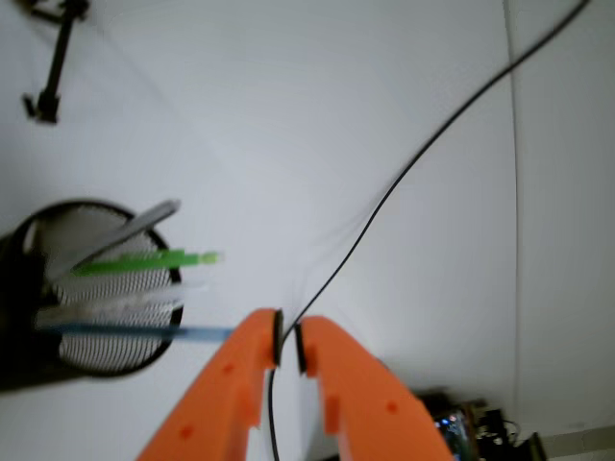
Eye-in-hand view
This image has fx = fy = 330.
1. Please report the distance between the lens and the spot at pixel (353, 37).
Approximately 38.7 centimetres
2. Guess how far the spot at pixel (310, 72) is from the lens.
Approximately 39.4 centimetres
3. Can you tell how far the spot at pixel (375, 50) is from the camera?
Approximately 39.5 centimetres
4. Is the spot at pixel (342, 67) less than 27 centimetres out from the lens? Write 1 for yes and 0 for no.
0
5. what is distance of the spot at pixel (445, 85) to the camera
Approximately 41.4 centimetres
